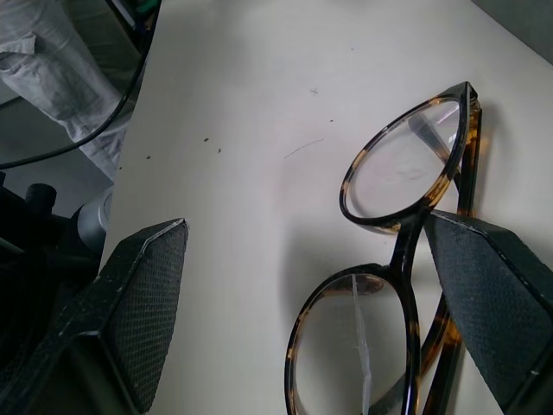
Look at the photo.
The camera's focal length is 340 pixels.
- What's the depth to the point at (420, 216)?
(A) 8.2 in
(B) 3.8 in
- (B)
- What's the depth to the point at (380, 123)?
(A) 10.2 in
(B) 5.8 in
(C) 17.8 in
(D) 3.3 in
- (B)
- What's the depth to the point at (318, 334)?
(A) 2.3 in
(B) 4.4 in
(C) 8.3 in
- (B)
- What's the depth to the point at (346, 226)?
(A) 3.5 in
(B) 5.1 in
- (B)
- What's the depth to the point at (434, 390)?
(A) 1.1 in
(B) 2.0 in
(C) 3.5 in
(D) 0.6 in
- (C)
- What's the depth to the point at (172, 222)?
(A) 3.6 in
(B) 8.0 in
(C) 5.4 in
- (A)
